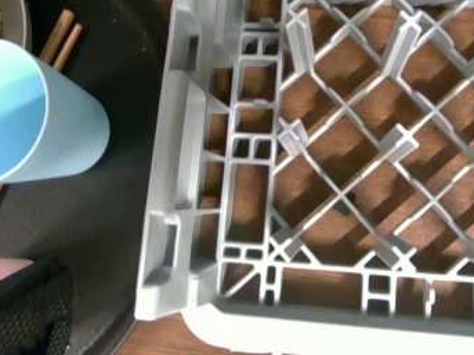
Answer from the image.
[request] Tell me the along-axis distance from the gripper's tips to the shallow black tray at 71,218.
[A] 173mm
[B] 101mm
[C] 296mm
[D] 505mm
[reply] A
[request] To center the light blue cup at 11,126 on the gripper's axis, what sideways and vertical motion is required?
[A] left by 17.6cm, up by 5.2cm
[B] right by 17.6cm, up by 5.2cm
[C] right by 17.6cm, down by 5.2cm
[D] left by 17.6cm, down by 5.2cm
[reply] D
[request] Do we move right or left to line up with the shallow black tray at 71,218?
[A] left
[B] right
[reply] A
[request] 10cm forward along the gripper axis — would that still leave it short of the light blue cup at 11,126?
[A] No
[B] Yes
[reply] B
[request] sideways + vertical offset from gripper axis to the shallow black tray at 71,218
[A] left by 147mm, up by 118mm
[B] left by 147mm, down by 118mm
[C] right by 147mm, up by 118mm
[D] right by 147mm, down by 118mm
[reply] B
